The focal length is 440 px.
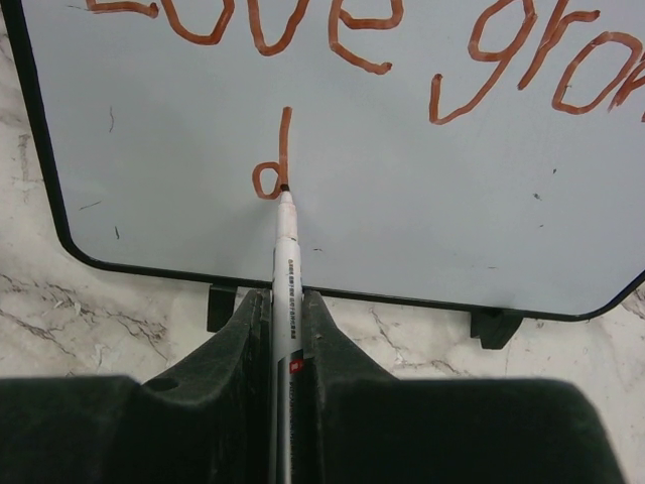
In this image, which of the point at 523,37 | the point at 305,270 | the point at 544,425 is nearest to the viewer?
the point at 544,425

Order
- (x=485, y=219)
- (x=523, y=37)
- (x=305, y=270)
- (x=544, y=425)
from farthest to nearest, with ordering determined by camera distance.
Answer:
(x=305, y=270) → (x=485, y=219) → (x=523, y=37) → (x=544, y=425)

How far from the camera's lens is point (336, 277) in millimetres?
225

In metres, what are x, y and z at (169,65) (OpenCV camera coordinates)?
(-0.052, -0.061, 0.147)

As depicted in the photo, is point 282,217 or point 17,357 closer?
point 282,217

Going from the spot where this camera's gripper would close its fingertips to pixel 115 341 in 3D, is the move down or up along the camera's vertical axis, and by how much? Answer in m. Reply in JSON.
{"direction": "down", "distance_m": 0.033}

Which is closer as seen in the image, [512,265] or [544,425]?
[544,425]

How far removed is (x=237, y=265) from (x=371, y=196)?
7.6 cm

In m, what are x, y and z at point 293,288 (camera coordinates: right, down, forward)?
(-0.009, 0.015, 0.140)

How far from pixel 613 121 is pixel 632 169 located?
2.9 centimetres

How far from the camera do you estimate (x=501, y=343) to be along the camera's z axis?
0.256 m

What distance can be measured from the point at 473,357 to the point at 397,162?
0.153 meters

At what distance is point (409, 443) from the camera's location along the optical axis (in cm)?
3.0

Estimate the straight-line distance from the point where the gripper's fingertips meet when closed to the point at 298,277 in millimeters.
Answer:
9

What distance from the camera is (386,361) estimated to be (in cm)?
25.9

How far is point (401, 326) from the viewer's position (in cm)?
26.5

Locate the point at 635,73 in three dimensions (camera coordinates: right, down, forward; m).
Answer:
(0.110, -0.059, 0.157)

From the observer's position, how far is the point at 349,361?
0.085 meters

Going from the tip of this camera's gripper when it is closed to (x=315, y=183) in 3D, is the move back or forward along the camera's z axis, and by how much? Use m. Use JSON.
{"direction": "forward", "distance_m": 0.035}

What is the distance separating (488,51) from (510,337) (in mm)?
166

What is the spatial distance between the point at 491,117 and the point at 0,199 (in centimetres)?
24.3

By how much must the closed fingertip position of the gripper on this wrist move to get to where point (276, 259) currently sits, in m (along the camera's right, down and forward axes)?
(-0.005, -0.014, 0.002)

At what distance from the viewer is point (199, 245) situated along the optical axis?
206mm

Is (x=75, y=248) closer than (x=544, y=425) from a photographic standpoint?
No

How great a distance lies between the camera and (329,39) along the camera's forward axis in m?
0.144

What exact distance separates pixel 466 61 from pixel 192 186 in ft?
0.376

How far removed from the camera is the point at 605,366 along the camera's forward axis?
0.965 feet
